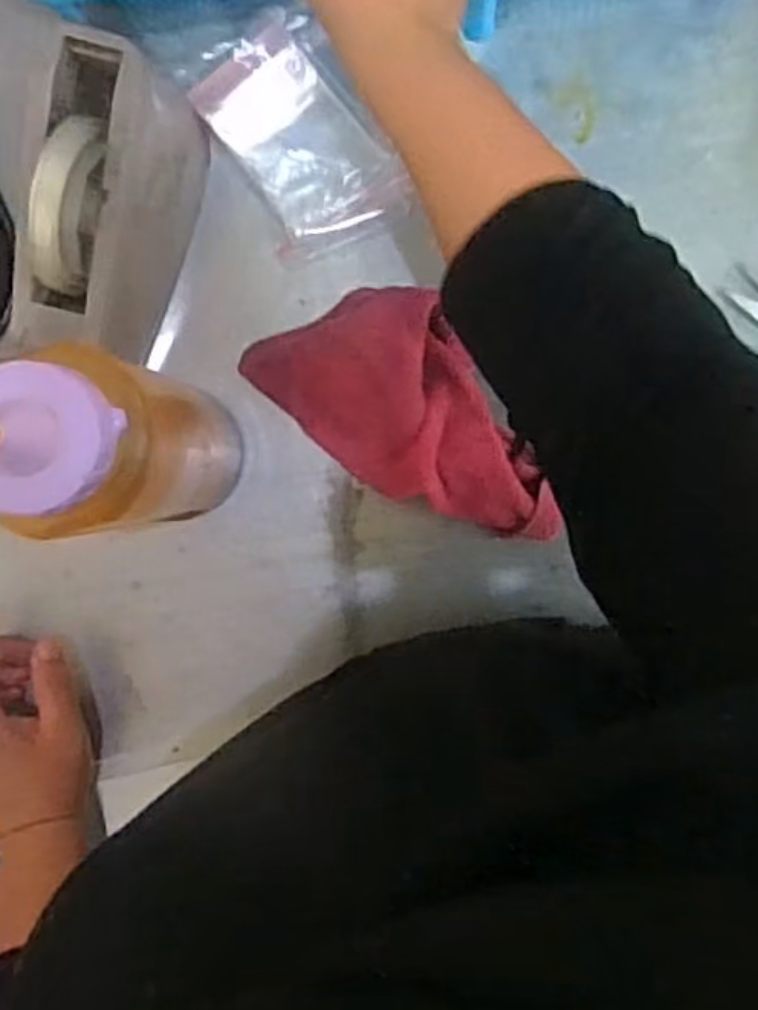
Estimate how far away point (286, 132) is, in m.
0.538
